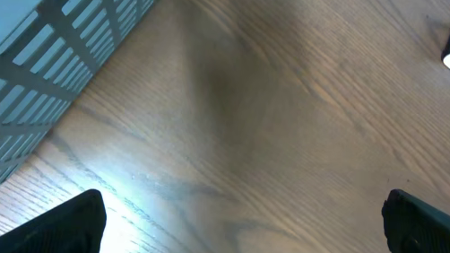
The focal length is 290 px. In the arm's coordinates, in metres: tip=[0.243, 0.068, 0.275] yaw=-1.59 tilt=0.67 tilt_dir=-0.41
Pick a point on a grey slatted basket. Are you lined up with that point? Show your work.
Grey slatted basket: pixel (12, 98)
Where the gripper would land, going straight down: (174, 163)
Error right in the picture ~ -0.115 m
Error up in the picture ~ 0.049 m
Picture right, in the arm's axes = (cos(yaw), sin(yaw)) = (cos(-1.59), sin(-1.59)) = (-0.019, -1.000)
Picture up, in the arm's axes = (-sin(yaw), cos(yaw)) = (1.000, -0.019)
Move = error right * picture right + error up * picture up = -0.115 * (-0.019, -1.000) + 0.049 * (1.000, -0.019) = (0.051, 0.114) m
Goal = tip + move = (0.243, 0.068) + (0.051, 0.114) = (0.294, 0.182) m
Distance to move = sqrt(0.051**2 + 0.114**2) = 0.125 m
Lined up (within 0.02 m)? 0.125 >= 0.02, so no
